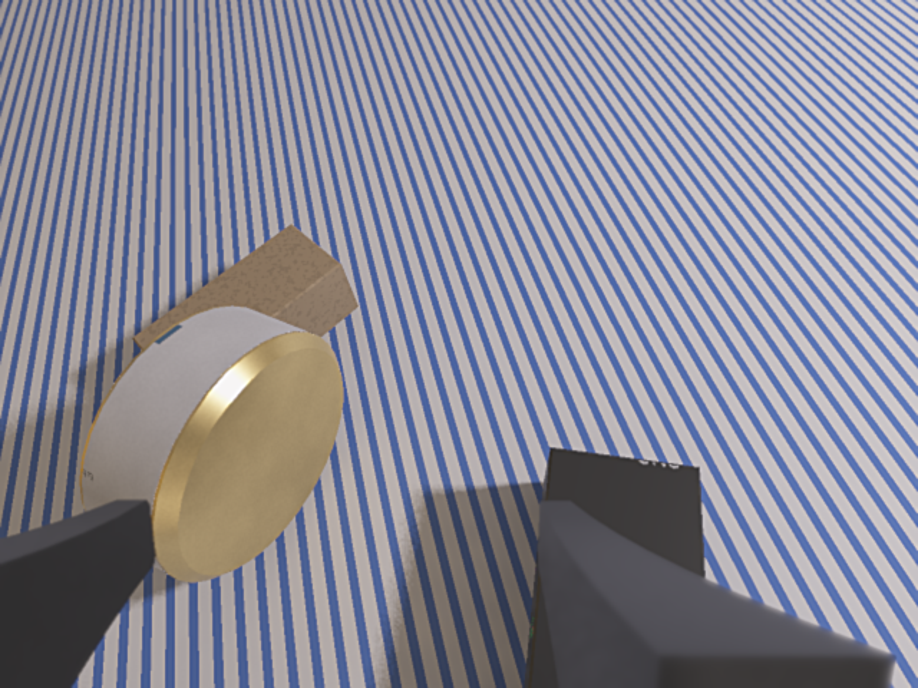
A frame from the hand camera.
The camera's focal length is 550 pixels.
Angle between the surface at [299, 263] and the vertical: 90 degrees
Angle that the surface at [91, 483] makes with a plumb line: 45 degrees
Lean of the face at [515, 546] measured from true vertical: 90 degrees
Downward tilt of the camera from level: 59 degrees
